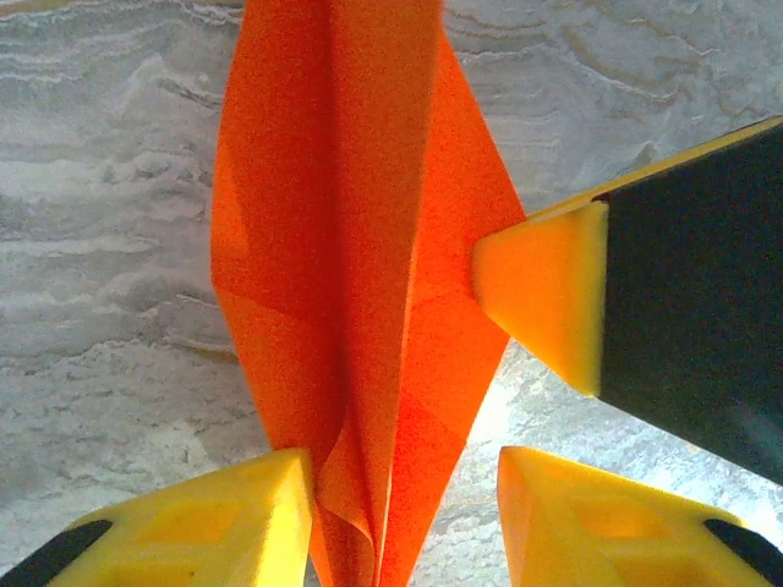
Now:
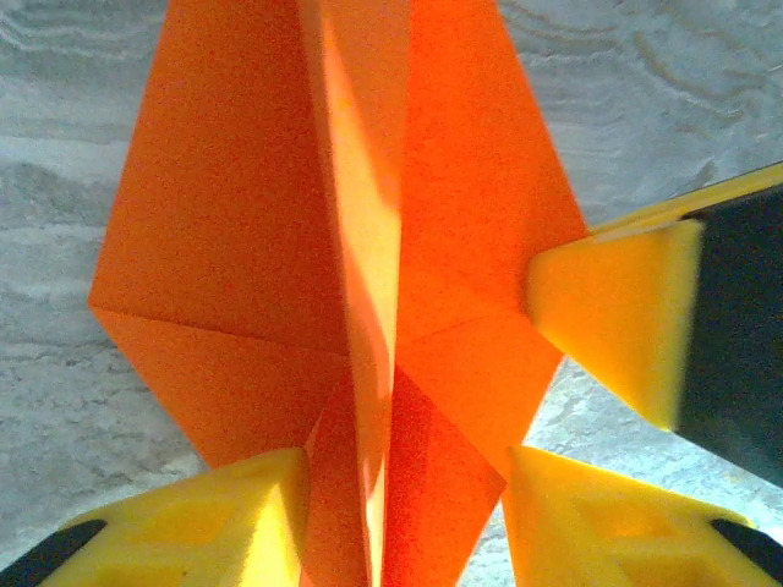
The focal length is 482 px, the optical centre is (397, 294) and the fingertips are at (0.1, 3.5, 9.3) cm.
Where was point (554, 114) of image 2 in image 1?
[491, 108]
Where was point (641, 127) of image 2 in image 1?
[577, 116]
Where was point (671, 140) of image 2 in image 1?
[607, 126]
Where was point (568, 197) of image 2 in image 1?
[506, 186]
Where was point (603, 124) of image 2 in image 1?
[539, 115]
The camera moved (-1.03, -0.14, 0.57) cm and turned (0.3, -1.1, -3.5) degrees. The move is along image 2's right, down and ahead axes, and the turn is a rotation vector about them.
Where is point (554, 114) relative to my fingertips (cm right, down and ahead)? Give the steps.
Same point in image 1: (491, 108)
Lens distortion: small
Without the rotation = (491, 108) rotated by (-0.3, 1.1, 3.5) degrees = (512, 117)
Disparity in x = 512 - 554 = -42 px
Pixels from centre = 512 - 397 = 115 px
Depth = (focal length · move right - pixels from centre · move ahead) / disparity = (482 · (-1.03) - 115 · 0.57) / (-42) = (-496.46 - 65.55) / (-42) = -562.01 / (-42) = 13.4 cm
Right of the camera = (x - centre x) · depth / focal length = (554 - 397) · 13.4 / 482 = 4.4 cm
Down from the camera = (y - centre y) · depth / focal length = (114 - 294) · 13.4 / 482 = -5.0 cm
Offset = (right, down, depth) - fingertips = (4.4, -5.0, 13.4) - (0.1, 3.5, 9.3) = (4.3, -8.5, 4.1) cm
Between the fingers? no
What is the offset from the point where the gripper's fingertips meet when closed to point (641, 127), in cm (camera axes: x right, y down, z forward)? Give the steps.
Same point in image 1: (577, 116)
Lens distortion: small
Without the rotation = (577, 116) rotated by (-0.3, 1.1, 3.5) degrees = (598, 129)
Disparity in x = 598 - 641 = -43 px
Pixels from centre = 598 - 397 = 201 px
Depth = (focal length · move right - pixels from centre · move ahead) / disparity = (482 · (-1.03) - 201 · 0.57) / (-43) = (-496.46 - 114.57) / (-43) = -611.03 / (-43) = 14.2 cm
Right of the camera = (x - centre x) · depth / focal length = (641 - 397) · 14.2 / 482 = 7.2 cm
Down from the camera = (y - centre y) · depth / focal length = (127 - 294) · 14.2 / 482 = -4.9 cm
Offset = (right, down, depth) - fingertips = (7.2, -4.9, 14.2) - (0.1, 3.5, 9.3) = (7.1, -8.4, 4.9) cm
Between the fingers? no
